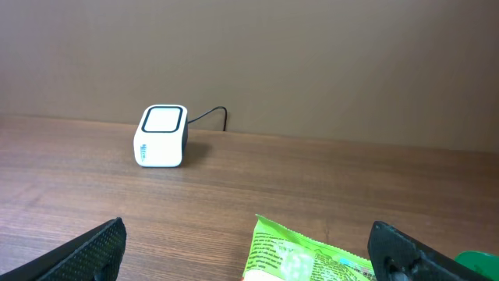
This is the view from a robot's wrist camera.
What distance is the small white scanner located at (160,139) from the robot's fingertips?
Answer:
404 millimeters.
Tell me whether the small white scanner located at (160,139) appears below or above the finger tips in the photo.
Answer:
Above.
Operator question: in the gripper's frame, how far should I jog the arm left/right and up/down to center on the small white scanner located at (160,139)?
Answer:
Left: 162 millimeters; down: 120 millimeters.
